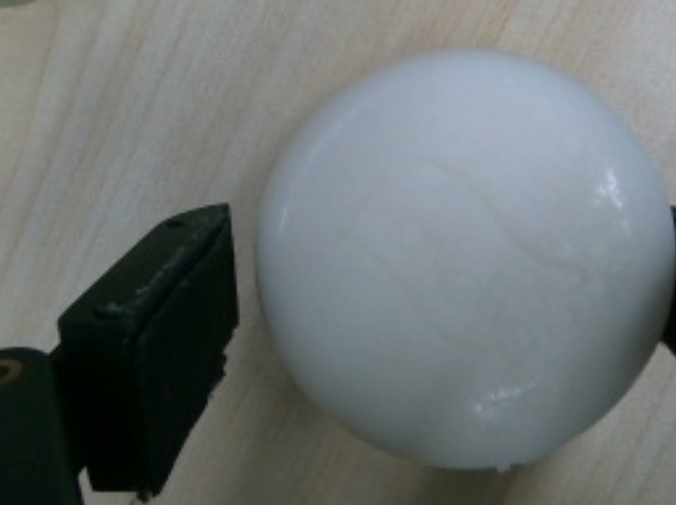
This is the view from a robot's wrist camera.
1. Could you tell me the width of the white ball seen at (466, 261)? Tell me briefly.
The white ball seen at (466, 261): about 0.058 m.
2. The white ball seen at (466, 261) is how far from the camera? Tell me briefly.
About 0.076 m.
